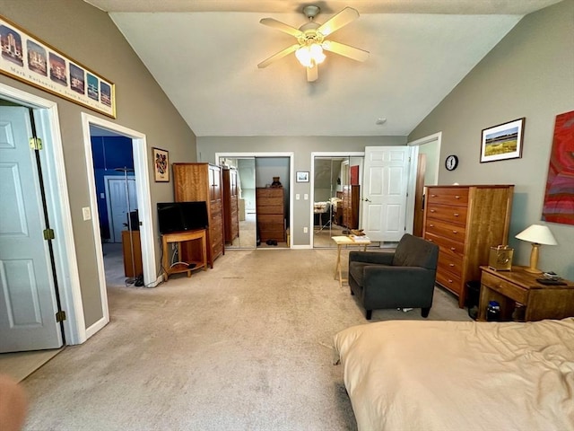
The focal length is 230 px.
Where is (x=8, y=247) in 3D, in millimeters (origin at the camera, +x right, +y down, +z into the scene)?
(-2296, 262, 1936)

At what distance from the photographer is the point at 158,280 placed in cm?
344

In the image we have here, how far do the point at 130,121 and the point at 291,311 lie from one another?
302 centimetres

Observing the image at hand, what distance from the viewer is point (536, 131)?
8.02 feet

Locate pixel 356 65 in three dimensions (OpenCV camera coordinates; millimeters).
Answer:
(960, -2076, 3244)

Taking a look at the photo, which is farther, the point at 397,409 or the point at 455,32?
the point at 455,32

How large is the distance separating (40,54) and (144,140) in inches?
54.9

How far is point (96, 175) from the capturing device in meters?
5.43

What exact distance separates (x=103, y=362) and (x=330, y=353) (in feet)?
6.19

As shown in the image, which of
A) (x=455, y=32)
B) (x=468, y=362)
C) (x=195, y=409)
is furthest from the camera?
(x=455, y=32)

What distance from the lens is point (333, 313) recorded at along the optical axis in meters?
2.62

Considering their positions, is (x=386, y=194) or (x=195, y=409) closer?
(x=195, y=409)

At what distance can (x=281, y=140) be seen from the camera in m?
5.04

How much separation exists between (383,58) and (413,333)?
333cm

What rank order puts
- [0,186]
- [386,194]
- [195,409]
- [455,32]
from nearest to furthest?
[195,409], [0,186], [455,32], [386,194]

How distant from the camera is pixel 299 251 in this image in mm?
5094

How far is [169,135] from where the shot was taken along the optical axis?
390cm

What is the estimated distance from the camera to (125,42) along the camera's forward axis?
110 inches

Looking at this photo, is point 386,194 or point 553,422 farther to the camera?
point 386,194

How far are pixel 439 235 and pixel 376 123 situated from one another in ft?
8.47

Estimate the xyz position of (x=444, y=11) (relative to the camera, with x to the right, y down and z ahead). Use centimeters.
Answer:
(160, -207, 238)

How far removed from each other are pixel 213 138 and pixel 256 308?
3.79 m

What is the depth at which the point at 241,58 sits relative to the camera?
10.3 feet
